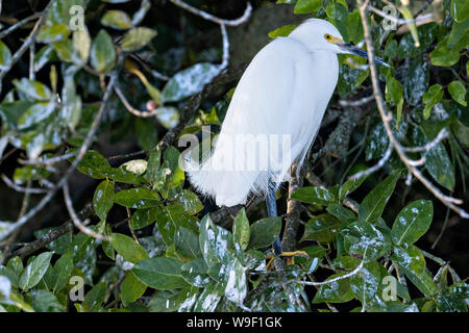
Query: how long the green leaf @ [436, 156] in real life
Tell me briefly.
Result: Maybe 0.3 feet.
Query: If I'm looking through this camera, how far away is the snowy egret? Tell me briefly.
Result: Roughly 4.1 feet.
